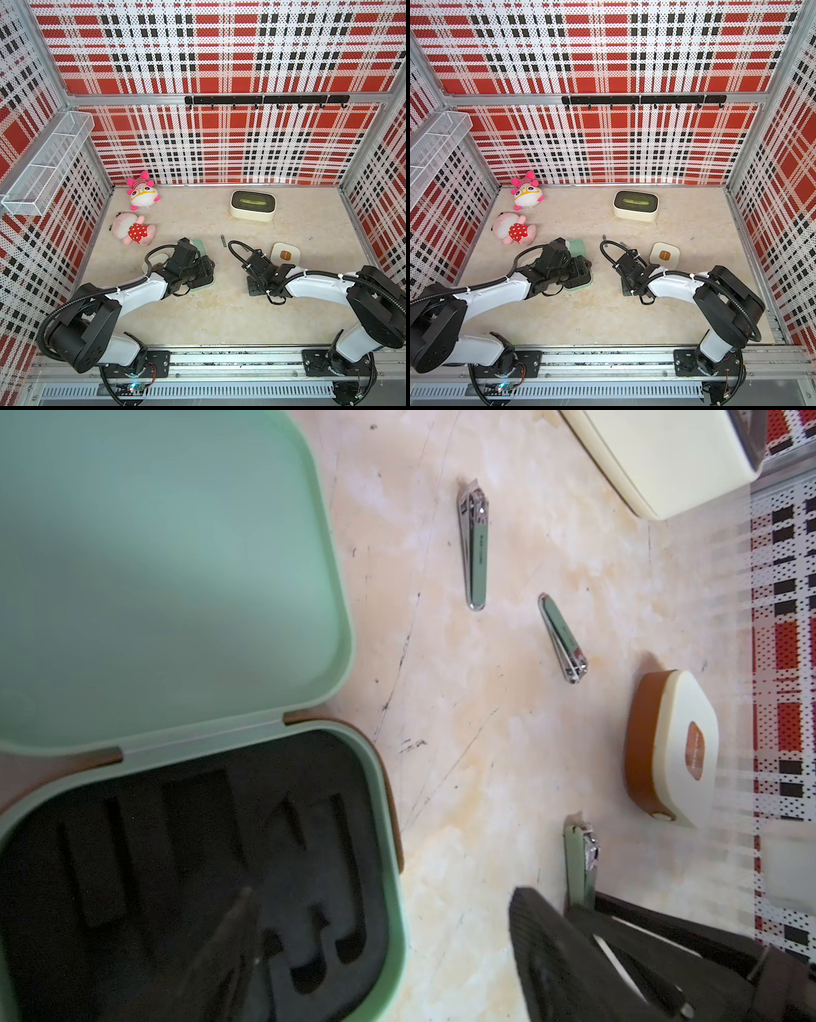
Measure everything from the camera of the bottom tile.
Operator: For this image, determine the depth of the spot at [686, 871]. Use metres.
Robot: Roughly 0.354 m.
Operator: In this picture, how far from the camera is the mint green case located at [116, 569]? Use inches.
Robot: Maybe 3.6 in.
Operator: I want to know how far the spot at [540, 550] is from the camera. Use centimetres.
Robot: Its depth is about 22.3 cm.
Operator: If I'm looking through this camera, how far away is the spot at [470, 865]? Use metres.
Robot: About 0.178 m from the camera.
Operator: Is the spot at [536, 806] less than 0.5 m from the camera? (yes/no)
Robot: Yes
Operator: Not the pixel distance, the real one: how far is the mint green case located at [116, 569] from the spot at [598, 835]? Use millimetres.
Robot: Best guess: 297 mm.
